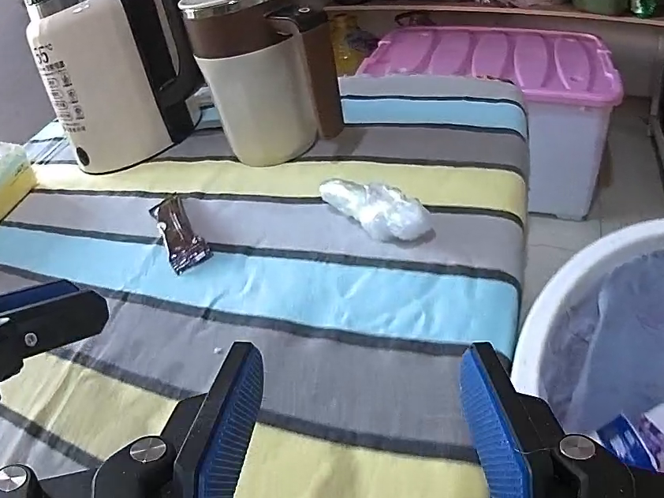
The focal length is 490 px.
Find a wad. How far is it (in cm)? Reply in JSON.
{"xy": [377, 209], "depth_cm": 27.4}
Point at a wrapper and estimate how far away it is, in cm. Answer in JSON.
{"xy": [181, 234], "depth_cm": 30.7}
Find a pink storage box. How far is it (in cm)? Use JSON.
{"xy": [511, 67], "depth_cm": 90.1}
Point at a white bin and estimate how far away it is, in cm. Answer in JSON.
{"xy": [542, 327], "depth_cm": 21.2}
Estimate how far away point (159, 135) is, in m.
0.418
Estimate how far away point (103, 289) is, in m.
0.289
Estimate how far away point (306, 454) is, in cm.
19.0
